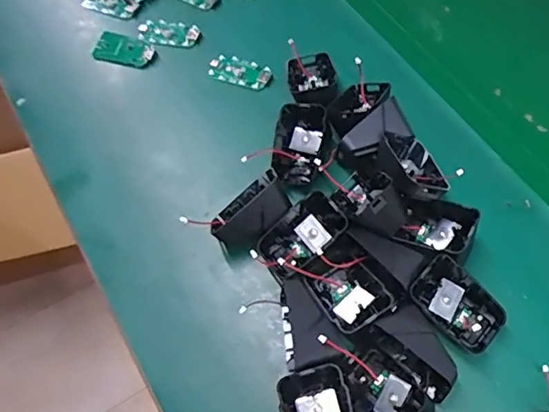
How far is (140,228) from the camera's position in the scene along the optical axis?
0.47m

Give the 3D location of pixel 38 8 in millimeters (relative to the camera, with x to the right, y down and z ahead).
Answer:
(-261, -222, 663)

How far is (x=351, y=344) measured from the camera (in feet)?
1.22

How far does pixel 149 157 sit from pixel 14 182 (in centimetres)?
68.3

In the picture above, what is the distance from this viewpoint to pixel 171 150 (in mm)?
519

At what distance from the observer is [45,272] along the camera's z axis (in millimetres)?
1319

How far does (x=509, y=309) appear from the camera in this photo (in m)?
0.37

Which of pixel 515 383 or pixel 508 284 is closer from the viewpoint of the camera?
pixel 515 383

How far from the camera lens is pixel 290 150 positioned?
47.2cm

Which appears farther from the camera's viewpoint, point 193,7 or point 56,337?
point 56,337

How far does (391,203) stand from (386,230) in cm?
2.1

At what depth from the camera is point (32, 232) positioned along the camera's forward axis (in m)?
1.23

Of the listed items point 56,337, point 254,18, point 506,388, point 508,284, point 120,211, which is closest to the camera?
point 506,388

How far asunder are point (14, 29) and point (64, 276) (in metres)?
0.78

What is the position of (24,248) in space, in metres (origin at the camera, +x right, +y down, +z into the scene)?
(-0.535, 0.098, 1.246)

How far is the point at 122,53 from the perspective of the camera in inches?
23.29

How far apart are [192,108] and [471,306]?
1.083 ft

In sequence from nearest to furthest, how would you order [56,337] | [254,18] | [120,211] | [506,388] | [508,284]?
1. [506,388]
2. [508,284]
3. [120,211]
4. [254,18]
5. [56,337]

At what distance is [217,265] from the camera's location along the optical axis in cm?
44.6

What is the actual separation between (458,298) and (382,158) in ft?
0.44

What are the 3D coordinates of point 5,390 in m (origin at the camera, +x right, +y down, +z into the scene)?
(-0.580, 0.410, 1.238)

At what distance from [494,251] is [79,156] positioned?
387mm

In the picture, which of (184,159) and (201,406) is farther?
(184,159)
